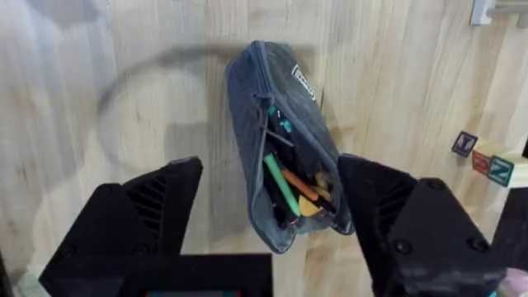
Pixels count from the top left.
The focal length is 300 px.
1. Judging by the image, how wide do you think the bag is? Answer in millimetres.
91 millimeters
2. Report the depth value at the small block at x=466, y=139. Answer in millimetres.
397 millimeters
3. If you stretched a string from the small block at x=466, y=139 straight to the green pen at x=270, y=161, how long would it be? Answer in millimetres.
273 millimeters
